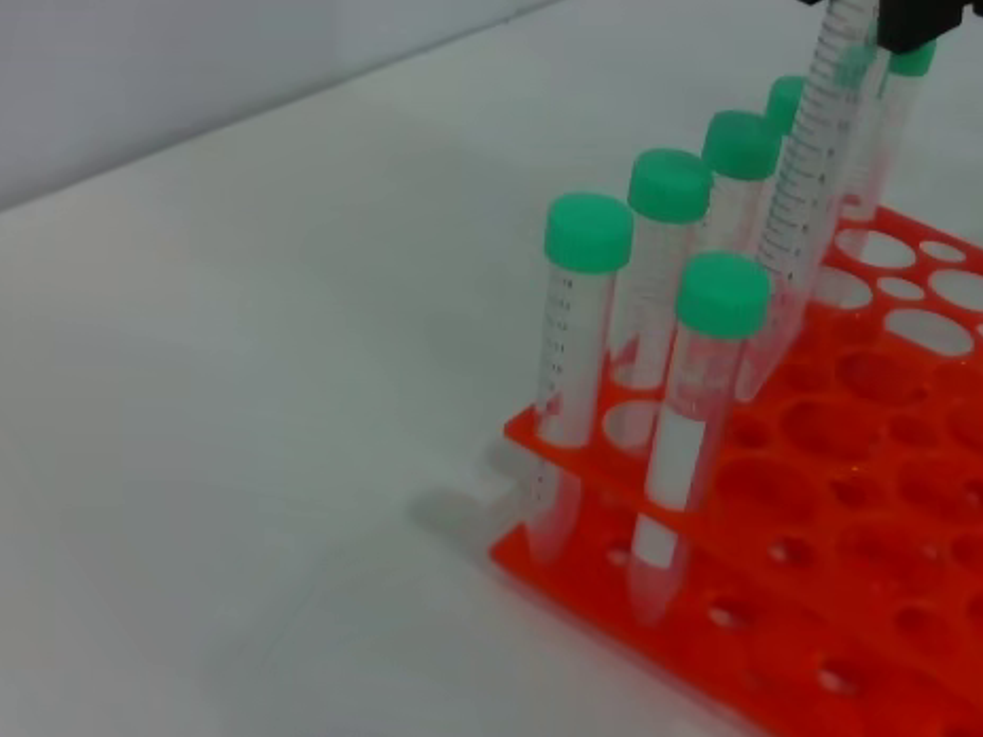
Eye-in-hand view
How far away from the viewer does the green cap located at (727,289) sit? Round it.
29 centimetres
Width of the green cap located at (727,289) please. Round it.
2 centimetres
